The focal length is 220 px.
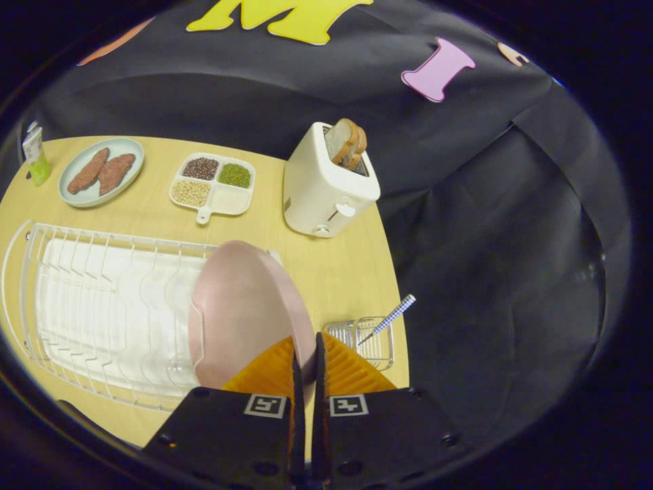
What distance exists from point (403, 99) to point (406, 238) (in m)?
0.672

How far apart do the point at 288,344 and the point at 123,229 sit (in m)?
0.376

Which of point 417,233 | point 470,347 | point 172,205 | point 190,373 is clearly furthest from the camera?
point 417,233

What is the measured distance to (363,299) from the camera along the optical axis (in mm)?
463

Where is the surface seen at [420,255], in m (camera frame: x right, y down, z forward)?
(0.401, 0.049, 0.879)

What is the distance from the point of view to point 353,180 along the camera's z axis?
13.82 inches

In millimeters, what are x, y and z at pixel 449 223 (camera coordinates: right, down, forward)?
(493, -100, 770)

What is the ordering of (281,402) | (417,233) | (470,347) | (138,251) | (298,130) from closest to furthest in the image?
(281,402) → (138,251) → (298,130) → (470,347) → (417,233)

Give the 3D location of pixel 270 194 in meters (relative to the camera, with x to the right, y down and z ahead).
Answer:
(-0.126, -0.133, 0.474)

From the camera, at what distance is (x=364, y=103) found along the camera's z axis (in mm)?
465

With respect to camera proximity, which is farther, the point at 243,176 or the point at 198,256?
the point at 243,176

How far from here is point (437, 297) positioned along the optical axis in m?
0.775

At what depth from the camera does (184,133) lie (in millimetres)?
429

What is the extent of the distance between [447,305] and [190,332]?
83.6 centimetres

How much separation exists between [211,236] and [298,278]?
0.615ft

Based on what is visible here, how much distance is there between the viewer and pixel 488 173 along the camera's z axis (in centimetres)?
61.5

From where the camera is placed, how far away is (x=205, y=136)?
1.520 ft

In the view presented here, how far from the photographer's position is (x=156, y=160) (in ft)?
1.171

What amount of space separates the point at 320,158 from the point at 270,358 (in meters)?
0.340

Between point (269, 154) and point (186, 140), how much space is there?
0.261 metres

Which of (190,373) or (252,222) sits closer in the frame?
(190,373)

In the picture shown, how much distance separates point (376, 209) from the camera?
655mm

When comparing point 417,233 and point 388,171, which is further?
point 417,233
